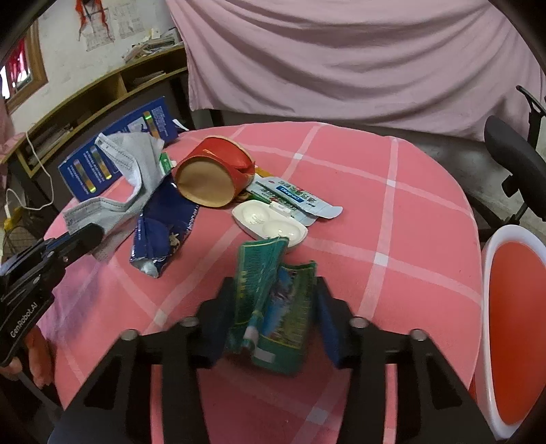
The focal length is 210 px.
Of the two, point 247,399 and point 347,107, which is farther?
point 347,107

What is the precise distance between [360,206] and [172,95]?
4.864 feet

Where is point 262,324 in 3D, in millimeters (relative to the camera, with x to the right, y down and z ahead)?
(-4, 46, 92)

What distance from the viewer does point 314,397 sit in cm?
7.6

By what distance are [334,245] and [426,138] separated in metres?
1.03

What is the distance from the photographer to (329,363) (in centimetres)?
8.7

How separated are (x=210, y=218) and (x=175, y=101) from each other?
4.731ft

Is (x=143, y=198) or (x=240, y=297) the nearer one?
(x=240, y=297)

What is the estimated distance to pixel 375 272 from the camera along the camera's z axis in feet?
0.40

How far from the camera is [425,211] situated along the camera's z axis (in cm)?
15.3

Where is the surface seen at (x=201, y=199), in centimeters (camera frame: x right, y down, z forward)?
(-5.4, -2.2, 15.5)

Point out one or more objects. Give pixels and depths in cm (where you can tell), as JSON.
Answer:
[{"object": "red basin", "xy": [519, 328]}, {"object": "table", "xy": [410, 212], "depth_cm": 15.3}, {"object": "dark blue snack bag", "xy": [164, 236], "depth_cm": 12.0}, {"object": "green wrapper", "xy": [280, 297], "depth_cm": 10.2}, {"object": "red paper cup", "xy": [212, 178], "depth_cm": 14.1}, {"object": "white clamshell case", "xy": [270, 225], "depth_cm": 13.6}]

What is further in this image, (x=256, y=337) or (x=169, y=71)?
(x=169, y=71)

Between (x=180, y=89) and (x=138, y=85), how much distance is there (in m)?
0.49

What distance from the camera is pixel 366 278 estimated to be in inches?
4.71

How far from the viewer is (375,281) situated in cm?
11.7

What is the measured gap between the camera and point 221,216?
0.533ft

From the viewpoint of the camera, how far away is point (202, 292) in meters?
0.12
